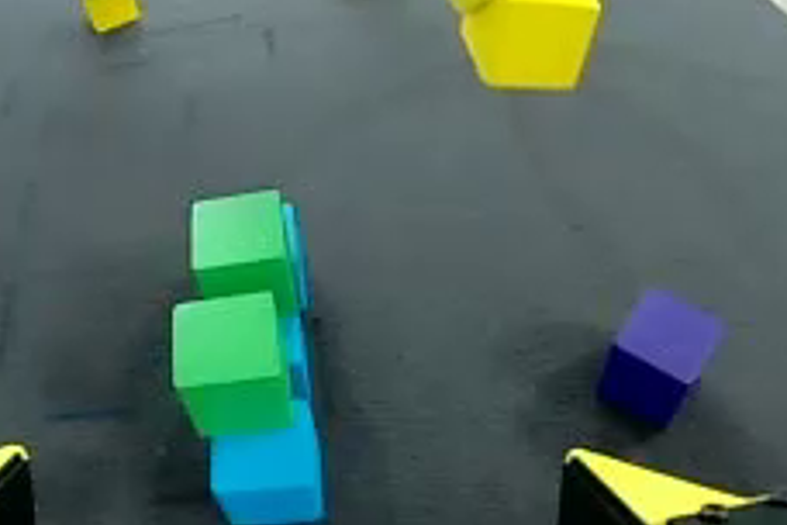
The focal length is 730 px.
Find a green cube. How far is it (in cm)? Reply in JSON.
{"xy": [232, 367], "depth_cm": 19.7}
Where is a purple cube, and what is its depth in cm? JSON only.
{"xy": [667, 336], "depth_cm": 21.5}
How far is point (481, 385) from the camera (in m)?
0.248
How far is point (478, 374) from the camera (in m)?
0.250
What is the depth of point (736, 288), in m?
0.257
